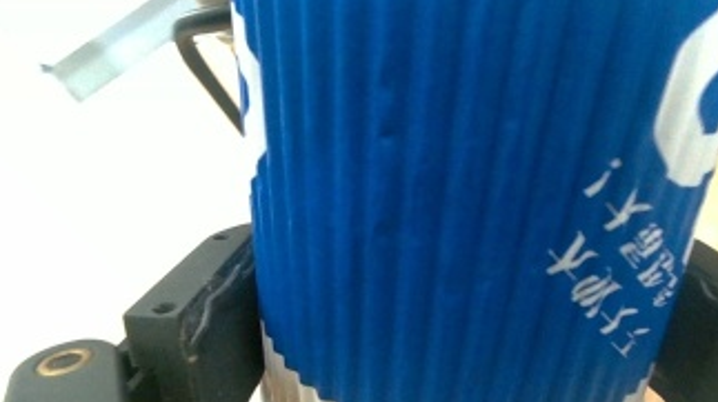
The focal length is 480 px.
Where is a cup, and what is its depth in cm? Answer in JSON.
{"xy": [459, 240], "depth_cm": 5.8}
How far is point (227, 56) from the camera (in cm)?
16.3
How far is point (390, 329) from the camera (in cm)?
6.4
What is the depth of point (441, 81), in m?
0.050
